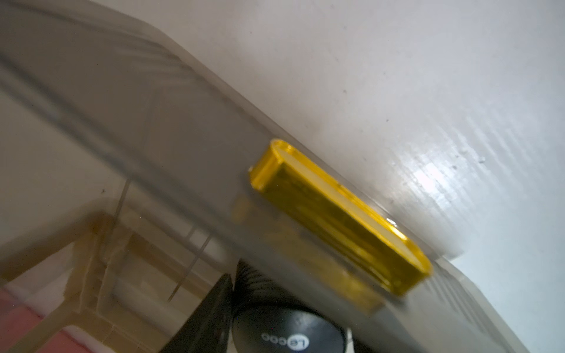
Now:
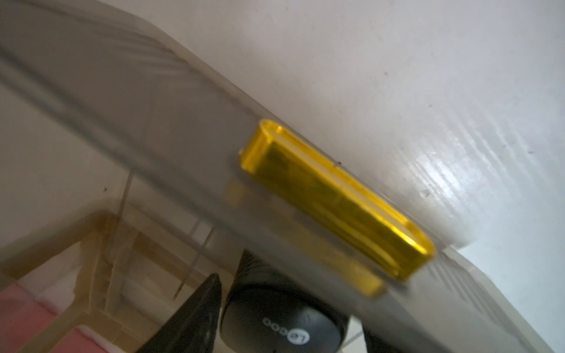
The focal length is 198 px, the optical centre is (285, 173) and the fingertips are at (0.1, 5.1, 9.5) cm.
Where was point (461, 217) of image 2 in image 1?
[454, 227]
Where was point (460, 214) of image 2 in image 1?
[452, 223]
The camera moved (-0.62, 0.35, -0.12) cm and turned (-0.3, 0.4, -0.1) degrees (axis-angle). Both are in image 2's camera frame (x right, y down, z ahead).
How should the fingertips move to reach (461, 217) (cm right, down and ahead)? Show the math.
Same point in image 1: (454, 227)
Lens distortion: small
With the camera's turn undone = (454, 227) rotated by (0.3, -0.4, 0.1) degrees = (451, 226)
Parallax in x = 451 - 461 = -10 px
Pixels from centre = 451 - 285 = 166 px
Depth = (focal length · move right - pixels from centre · move ahead) / parallax = (198 · (-0.62) - 166 · (-0.12)) / (-10) = (-122.76 - (-19.92)) / (-10) = -102.84 / (-10) = 10.3 cm
Right of the camera ≈ 9.2 cm
Down from the camera ≈ 2.1 cm
Offset = (right, down, depth) - fingertips = (9.2, 2.1, 10.3) - (0.1, 5.1, 9.5) = (9.1, -3.0, 0.8) cm
Between the fingers? no
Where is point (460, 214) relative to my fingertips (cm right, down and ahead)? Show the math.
Same point in image 1: (452, 223)
Lens distortion: small
With the camera's turn undone = (452, 223) rotated by (0.3, -0.4, 0.1) degrees = (449, 222)
Parallax in x = 449 - 460 = -11 px
Pixels from centre = 449 - 285 = 164 px
Depth = (focal length · move right - pixels from centre · move ahead) / parallax = (198 · (-0.62) - 164 · (-0.12)) / (-11) = (-122.76 - (-19.68)) / (-11) = -103.08 / (-11) = 9.4 cm
Right of the camera = (x - centre x) · depth / focal length = (460 - 285) · 9.4 / 198 = 8.3 cm
Down from the camera = (y - centre y) · depth / focal length = (214 - 173) · 9.4 / 198 = 1.9 cm
Offset = (right, down, depth) - fingertips = (8.3, 1.9, 9.4) - (0.1, 5.1, 9.5) = (8.2, -3.2, -0.1) cm
Between the fingers? no
